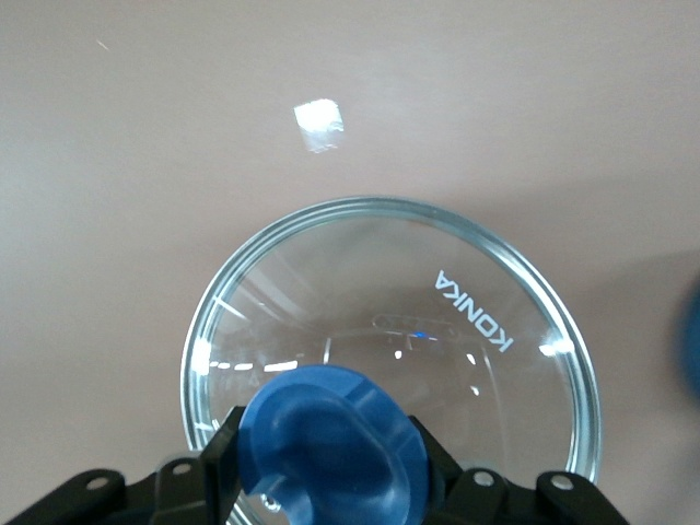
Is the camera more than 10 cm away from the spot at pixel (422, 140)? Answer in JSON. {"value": true}
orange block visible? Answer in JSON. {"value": false}
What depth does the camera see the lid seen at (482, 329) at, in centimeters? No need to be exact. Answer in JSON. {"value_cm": 30}
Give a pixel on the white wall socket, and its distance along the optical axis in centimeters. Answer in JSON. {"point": null, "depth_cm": null}
